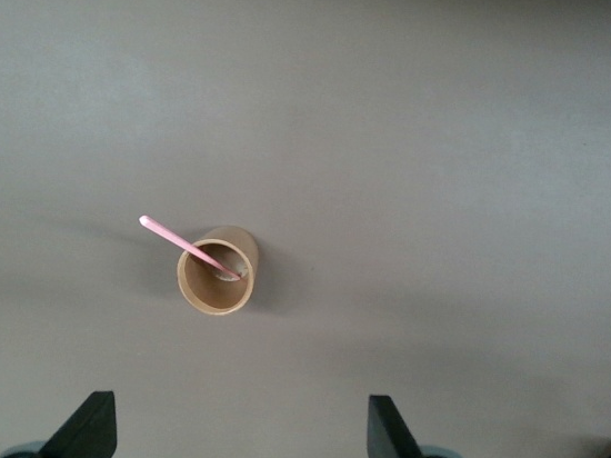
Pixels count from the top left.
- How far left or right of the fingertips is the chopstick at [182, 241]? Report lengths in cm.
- Left 7.4 cm.
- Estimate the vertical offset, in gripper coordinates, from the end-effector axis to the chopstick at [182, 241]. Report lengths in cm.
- Up 3.6 cm.
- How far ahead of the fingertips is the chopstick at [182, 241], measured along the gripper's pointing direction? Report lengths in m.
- 0.257 m.
